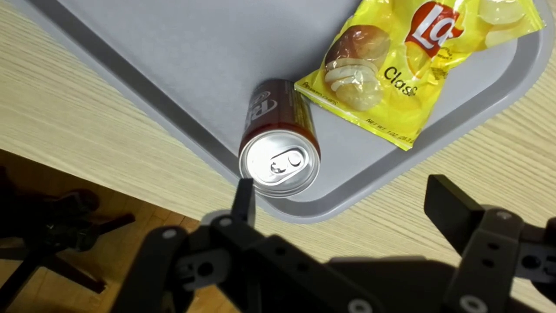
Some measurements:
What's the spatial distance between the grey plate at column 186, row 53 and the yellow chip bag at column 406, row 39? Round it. 18 centimeters
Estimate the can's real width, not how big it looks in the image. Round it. 5 centimeters
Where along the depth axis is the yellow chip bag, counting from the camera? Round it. 23 centimeters
